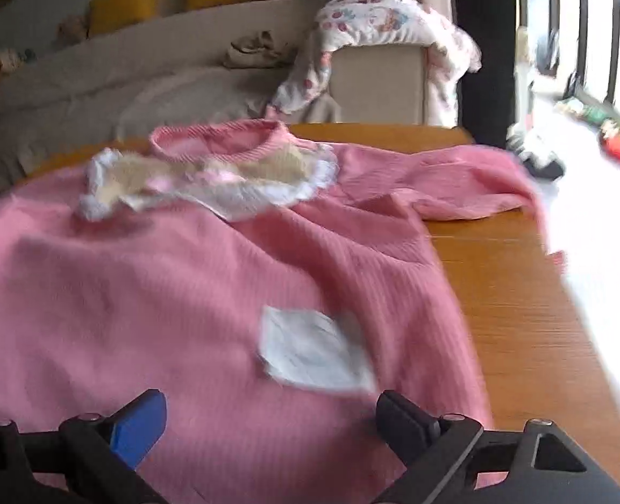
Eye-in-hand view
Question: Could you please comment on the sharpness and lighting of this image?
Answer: The image is somewhat blurry, and the right side is very bright.

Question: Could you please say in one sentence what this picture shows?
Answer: A pink long-sleeved garment is spread out on a wooden table in front of a robot gripper, with a sofa in the background.

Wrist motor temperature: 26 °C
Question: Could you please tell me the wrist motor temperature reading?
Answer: 26 °C

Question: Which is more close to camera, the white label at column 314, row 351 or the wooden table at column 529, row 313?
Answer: white label

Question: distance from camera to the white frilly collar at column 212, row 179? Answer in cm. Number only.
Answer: 31.5

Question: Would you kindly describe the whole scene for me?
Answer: A pink ribbed top with lacy trim near the neck lies on a wooden table, with a pale patch of material on its front. Two dark gripper fingers reach in from the bottom of the view. Behind the table is a light-coloured sofa with a floral cloth draped over it, and a bright floor with some scattered items is on the right.

